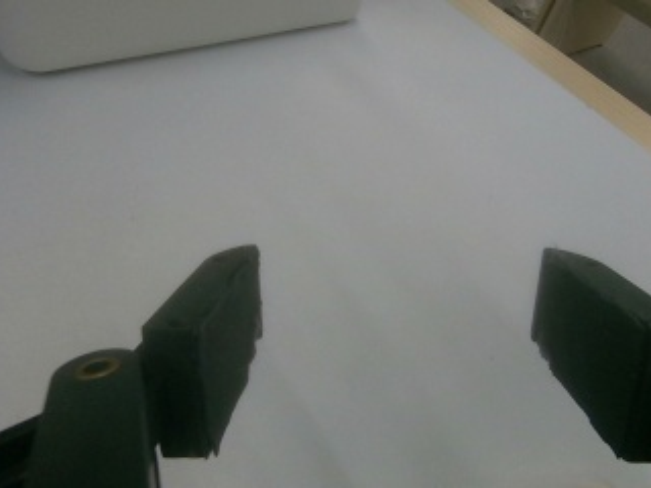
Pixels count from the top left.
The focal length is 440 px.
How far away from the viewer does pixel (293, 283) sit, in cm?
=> 22.5
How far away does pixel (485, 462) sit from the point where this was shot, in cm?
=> 18.3
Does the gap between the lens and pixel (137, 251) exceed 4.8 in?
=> Yes
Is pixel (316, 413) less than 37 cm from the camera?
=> Yes
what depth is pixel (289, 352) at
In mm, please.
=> 203
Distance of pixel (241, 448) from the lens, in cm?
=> 17.8
